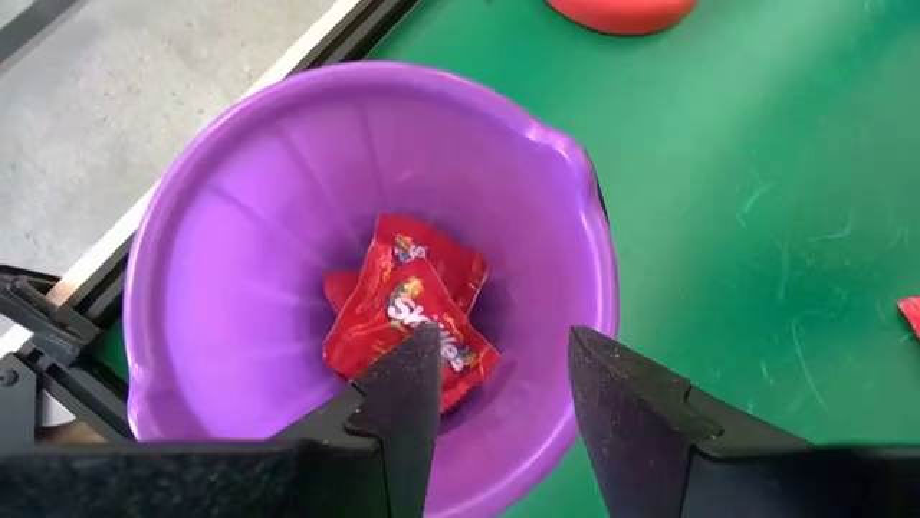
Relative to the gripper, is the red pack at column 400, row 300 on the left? yes
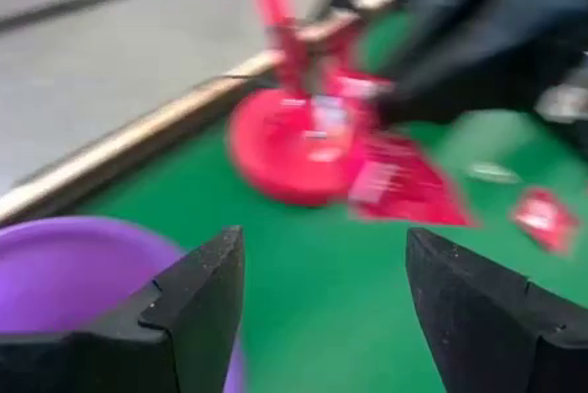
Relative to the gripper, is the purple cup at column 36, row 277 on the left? yes
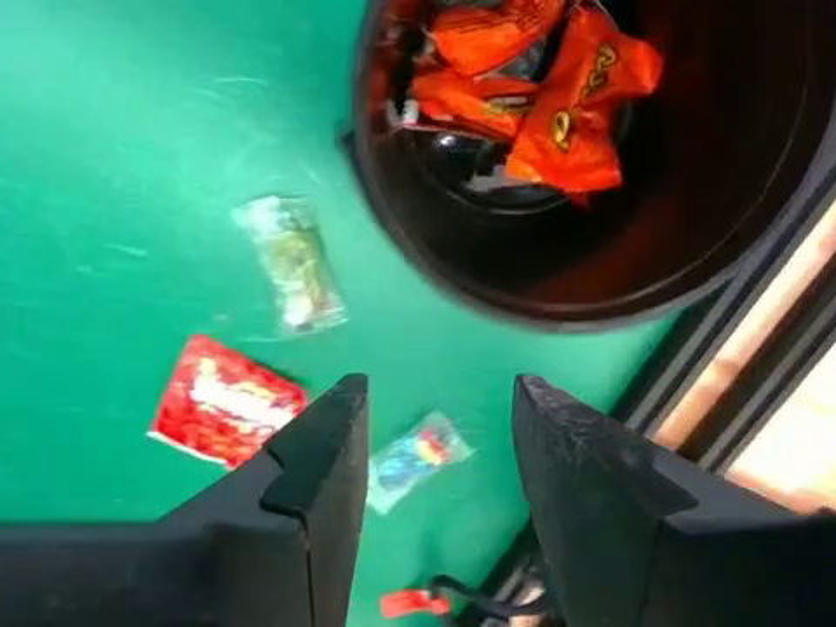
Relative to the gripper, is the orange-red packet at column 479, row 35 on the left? no
